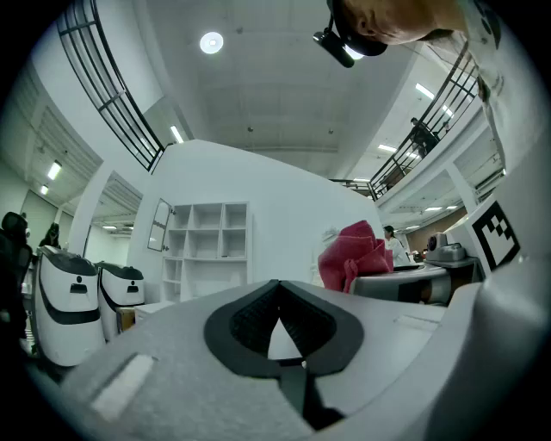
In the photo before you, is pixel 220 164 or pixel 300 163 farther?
pixel 300 163

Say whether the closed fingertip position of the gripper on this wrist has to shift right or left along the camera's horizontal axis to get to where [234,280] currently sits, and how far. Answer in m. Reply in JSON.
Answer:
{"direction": "left", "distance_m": 0.405}

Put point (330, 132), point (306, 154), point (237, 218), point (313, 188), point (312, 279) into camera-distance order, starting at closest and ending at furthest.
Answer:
point (312, 279), point (237, 218), point (313, 188), point (330, 132), point (306, 154)

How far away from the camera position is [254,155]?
2.04 metres

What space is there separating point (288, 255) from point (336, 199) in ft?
3.33

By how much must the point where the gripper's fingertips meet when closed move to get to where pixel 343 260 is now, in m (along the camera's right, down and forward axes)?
(0.065, -0.007, 0.019)

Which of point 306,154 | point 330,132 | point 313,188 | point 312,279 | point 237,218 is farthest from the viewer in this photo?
point 306,154

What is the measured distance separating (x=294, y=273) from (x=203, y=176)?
76.29 inches

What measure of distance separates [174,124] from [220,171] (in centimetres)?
302.0

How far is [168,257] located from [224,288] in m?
0.71

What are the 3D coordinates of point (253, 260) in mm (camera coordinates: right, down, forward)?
(-252, 467, 1382)

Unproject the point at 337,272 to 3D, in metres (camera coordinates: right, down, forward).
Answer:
(0.067, 0.060, 0.129)

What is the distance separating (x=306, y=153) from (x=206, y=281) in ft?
17.61

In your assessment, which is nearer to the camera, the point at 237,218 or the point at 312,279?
the point at 312,279

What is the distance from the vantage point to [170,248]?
1241 millimetres

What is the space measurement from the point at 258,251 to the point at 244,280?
35.6cm

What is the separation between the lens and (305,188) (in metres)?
1.78

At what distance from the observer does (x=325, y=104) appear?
3.16 metres

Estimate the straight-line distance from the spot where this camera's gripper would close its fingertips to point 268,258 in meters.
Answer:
1.35

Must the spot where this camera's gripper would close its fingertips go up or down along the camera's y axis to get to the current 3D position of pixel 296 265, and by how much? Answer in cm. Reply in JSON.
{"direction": "down", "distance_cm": 46.6}

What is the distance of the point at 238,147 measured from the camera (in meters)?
4.63

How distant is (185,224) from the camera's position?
147.2 cm

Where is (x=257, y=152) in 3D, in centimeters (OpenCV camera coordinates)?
(-74.0, -262.4, 484.8)

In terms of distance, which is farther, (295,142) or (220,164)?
(295,142)

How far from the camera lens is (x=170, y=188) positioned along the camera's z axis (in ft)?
5.84

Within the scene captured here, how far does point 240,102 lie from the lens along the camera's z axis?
307.9 centimetres

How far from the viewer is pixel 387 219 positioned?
10.674 feet
